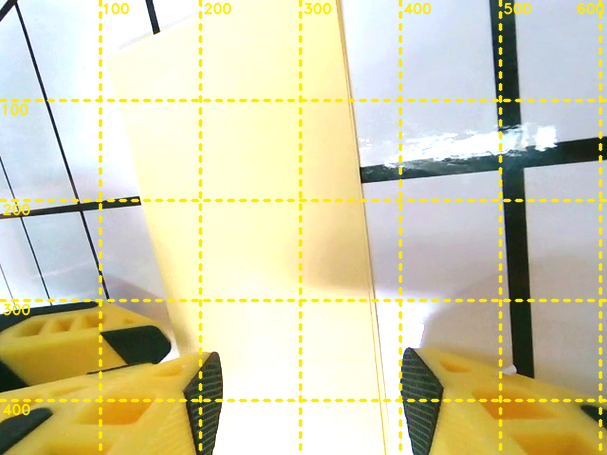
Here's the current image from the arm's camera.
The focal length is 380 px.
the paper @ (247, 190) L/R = left
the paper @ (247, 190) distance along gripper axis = 1.7 in
